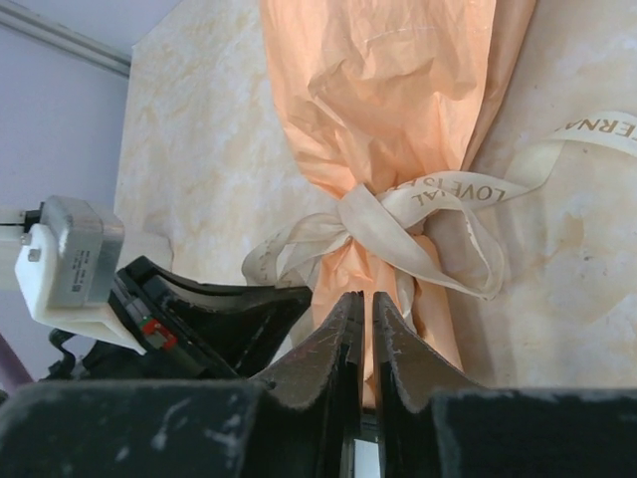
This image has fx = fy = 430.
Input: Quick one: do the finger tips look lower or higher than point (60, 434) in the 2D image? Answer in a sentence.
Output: The finger tips are higher in the 2D image.
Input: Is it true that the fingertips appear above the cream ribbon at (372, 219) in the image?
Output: No.
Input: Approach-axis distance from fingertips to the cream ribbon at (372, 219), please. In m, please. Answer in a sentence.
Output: The approach-axis offset between the TCP and the cream ribbon at (372, 219) is 0.089 meters.
